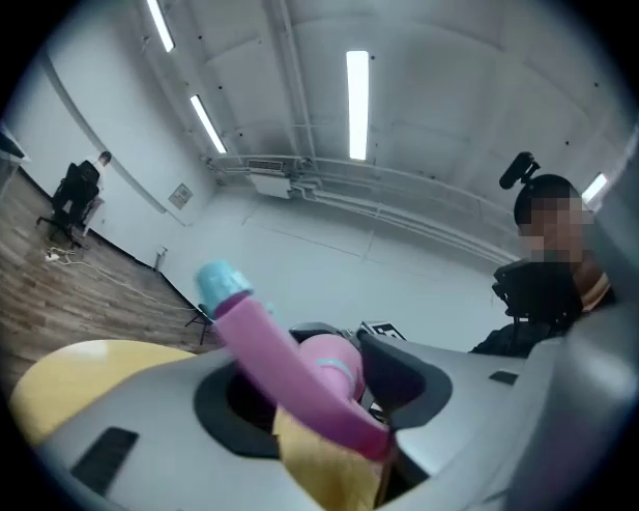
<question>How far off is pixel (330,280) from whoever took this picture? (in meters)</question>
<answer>It's roughly 2.68 meters from the lens.</answer>
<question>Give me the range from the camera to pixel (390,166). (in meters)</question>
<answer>About 2.62 meters from the camera.</answer>
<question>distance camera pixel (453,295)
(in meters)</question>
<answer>Somewhere near 2.23 meters.</answer>
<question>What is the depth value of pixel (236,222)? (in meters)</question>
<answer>Approximately 3.57 meters.</answer>
